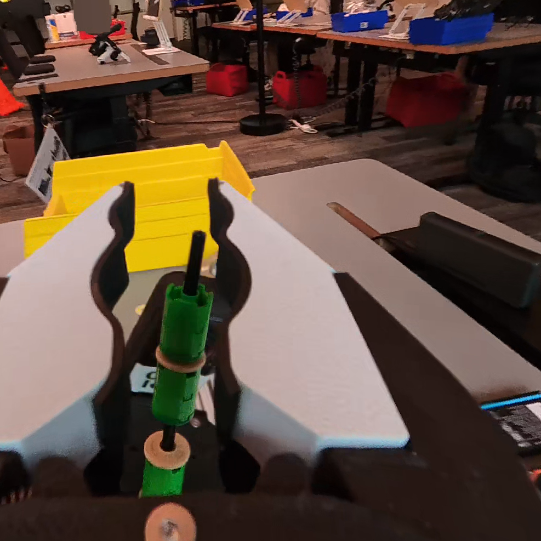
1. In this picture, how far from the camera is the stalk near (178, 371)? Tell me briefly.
Around 16.6 cm.
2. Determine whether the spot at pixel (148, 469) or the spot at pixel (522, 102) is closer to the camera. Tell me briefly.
The closer one is the spot at pixel (148, 469).
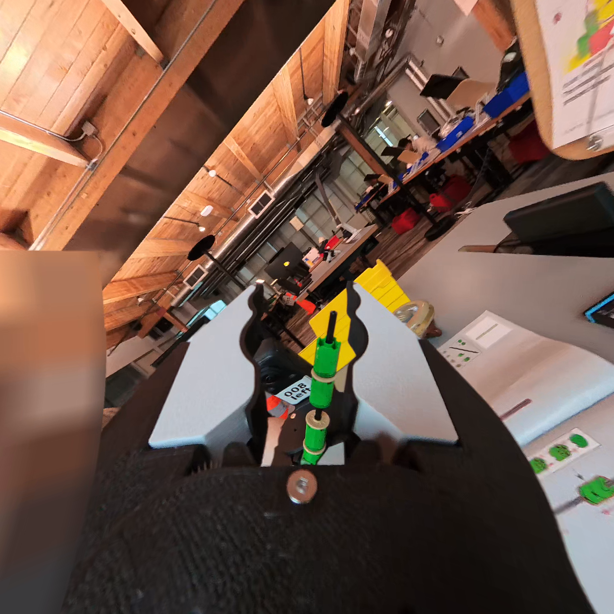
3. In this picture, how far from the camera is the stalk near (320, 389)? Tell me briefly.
Around 17.5 cm.
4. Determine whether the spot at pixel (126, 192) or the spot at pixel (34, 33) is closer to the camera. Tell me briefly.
The closer one is the spot at pixel (34, 33).
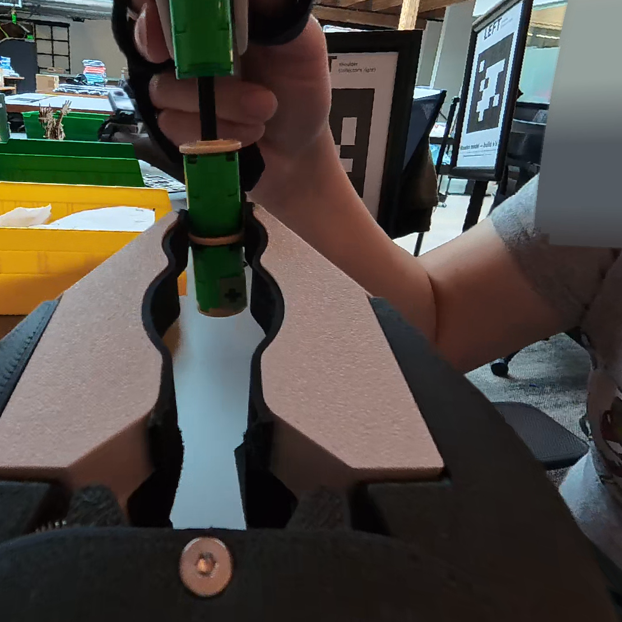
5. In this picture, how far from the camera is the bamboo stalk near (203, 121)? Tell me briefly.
Around 11.9 cm.
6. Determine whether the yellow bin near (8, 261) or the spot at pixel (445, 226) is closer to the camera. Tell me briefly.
The closer one is the yellow bin near (8, 261).
